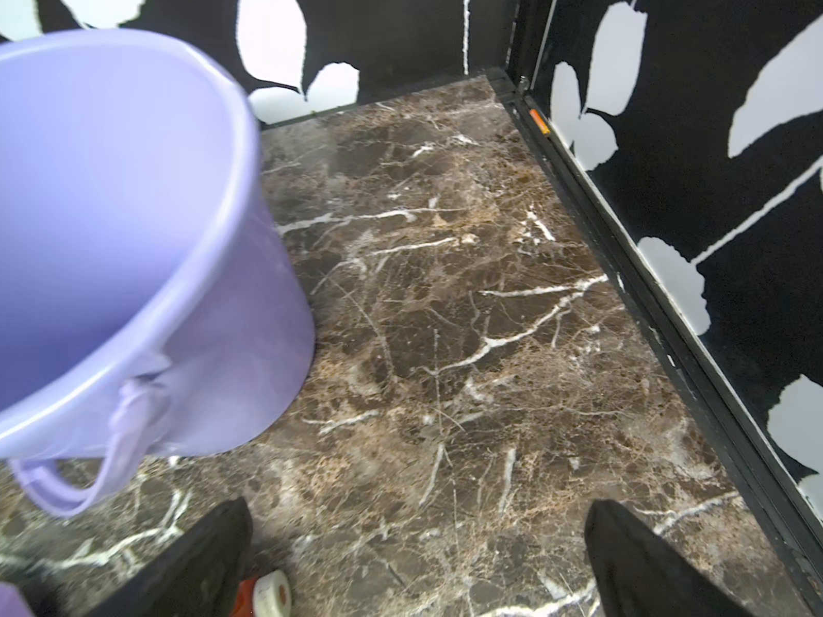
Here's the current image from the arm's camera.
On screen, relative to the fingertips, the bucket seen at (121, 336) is higher.
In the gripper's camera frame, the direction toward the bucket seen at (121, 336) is up.
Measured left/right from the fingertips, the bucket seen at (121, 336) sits 9.5cm left.
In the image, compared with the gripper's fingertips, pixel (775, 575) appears lower.
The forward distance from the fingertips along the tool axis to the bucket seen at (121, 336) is 3.3cm.
